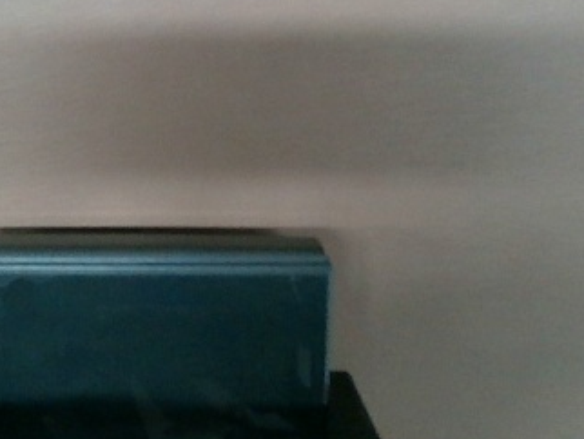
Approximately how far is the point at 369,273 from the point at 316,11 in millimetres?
57

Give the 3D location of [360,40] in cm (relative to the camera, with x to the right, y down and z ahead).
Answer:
(1.4, -3.6, 14.1)

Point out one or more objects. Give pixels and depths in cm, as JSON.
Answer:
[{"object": "phone", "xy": [135, 331], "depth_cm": 13.1}]

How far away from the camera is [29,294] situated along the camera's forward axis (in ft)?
0.413

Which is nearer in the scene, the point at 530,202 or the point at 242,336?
the point at 242,336

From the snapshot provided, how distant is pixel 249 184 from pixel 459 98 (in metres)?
0.047

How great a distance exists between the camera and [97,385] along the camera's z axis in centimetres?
13.3

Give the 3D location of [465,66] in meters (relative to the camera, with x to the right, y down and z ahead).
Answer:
(0.035, -0.031, 0.146)

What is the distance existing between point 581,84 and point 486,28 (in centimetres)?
2.4

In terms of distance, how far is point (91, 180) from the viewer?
0.464 feet

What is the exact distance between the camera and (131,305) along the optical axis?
0.130 m

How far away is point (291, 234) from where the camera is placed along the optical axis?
0.499 feet

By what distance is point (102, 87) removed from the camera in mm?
136

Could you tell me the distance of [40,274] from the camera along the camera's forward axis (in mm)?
125

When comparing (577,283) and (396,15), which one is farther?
(577,283)

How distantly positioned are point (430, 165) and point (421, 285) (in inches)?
1.06

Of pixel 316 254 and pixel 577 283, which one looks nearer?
pixel 316 254

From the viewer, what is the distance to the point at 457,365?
16.8 cm
